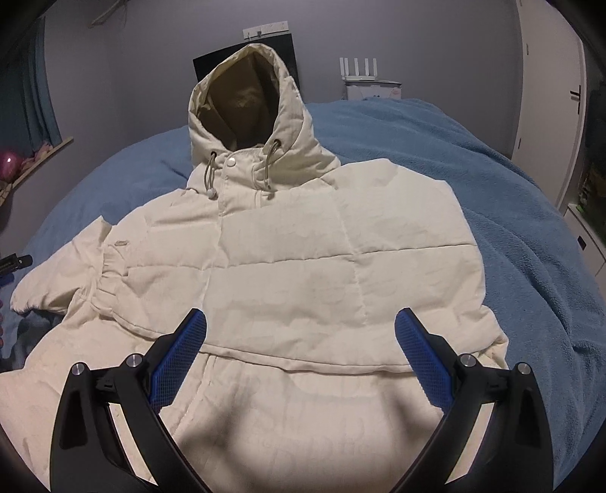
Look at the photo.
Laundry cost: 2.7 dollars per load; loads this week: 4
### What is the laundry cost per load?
2.7 dollars

### For pixel (314, 121) and pixel (245, 281), whose distance to the camera is larger?
Pixel (314, 121).

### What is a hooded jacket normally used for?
Keeping warm outdoors

### Give the 3D distance separating pixel (302, 89) and the cream hooded puffer jacket at (288, 273).
63.9 inches.

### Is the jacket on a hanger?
No, it is laid out flat on the bed.

### Which of these is closer to the viewer: pixel (312, 382) or the cream hooded puffer jacket at (288, 273)?
Pixel (312, 382).

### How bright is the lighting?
The room is somewhat dim, but the main objects are still clearly visible.

### depth from camera for pixel (374, 177)
11.6 inches.

